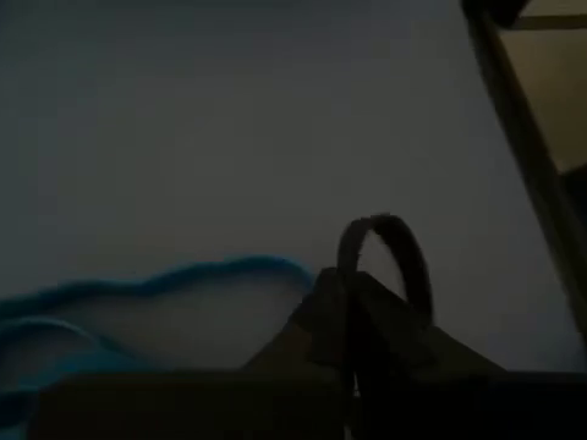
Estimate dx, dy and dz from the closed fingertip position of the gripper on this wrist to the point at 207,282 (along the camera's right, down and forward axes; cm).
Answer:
(-5.0, 0.5, 5.0)

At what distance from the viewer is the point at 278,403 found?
3.6cm

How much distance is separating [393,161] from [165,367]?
12.9 centimetres

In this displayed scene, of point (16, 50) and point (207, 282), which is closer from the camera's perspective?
point (207, 282)

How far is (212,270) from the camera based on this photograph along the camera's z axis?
0.521 ft

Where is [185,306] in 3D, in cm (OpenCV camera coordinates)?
(-4.2, 3.3, 15.5)

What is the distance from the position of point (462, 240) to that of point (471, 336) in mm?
41

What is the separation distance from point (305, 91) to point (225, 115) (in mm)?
41

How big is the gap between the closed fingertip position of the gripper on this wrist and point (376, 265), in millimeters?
58

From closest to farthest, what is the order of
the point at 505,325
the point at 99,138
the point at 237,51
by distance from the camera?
the point at 505,325
the point at 99,138
the point at 237,51

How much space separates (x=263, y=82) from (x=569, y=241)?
0.16 m

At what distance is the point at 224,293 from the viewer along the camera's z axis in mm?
158

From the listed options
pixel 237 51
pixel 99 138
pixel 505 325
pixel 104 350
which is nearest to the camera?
pixel 104 350

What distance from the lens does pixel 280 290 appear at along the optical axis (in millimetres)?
159

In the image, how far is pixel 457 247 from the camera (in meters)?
0.17

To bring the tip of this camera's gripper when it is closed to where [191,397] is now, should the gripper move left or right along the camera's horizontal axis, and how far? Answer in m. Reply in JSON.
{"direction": "left", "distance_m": 0.025}

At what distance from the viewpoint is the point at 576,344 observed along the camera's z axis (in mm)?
153

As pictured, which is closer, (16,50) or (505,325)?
(505,325)

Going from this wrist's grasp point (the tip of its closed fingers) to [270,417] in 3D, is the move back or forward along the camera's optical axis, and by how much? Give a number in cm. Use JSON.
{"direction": "back", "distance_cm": 7.2}

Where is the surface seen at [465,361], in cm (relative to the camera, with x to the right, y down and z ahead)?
(2.7, 2.2, 6.0)

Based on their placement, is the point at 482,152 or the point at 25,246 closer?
the point at 25,246

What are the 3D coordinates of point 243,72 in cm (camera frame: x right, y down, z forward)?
(-2.5, -7.4, 20.0)

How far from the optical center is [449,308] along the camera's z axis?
15.8 cm

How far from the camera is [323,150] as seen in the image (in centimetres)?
18.4

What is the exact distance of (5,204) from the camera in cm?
17.0

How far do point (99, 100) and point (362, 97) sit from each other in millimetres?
126

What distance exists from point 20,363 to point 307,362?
131 mm
